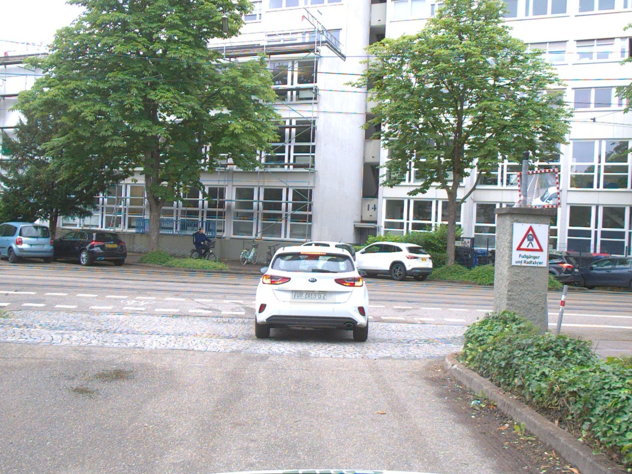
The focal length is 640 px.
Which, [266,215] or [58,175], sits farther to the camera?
[266,215]

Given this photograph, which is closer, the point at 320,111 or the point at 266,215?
the point at 320,111

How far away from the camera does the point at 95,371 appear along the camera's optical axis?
680 centimetres

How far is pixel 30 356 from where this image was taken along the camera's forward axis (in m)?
7.34

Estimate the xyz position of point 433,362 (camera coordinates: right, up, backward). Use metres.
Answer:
(1.47, -1.51, -8.06)

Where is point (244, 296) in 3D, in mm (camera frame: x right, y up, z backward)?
(-1867, -1479, -16563)

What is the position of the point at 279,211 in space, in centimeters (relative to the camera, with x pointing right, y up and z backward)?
(-209, 141, -3646)

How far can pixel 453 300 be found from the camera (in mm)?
18194

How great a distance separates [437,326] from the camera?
13.1m

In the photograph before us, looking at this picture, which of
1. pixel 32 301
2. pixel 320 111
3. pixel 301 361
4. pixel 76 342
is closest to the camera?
pixel 301 361

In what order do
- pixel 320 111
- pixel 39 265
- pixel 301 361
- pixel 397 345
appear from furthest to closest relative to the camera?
pixel 320 111 → pixel 39 265 → pixel 397 345 → pixel 301 361

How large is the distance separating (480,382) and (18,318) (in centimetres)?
851

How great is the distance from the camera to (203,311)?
13804 millimetres

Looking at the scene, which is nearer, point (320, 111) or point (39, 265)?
point (39, 265)

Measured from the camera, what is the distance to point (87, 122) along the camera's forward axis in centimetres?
2511

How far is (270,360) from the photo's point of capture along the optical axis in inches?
311

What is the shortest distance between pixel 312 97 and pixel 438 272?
12778 mm

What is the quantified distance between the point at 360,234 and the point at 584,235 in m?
13.8

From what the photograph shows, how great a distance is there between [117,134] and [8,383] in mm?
20120

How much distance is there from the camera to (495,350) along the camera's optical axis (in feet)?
21.5

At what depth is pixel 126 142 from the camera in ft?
92.3

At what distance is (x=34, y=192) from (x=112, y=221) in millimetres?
9089

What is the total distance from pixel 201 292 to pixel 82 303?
3.60 meters
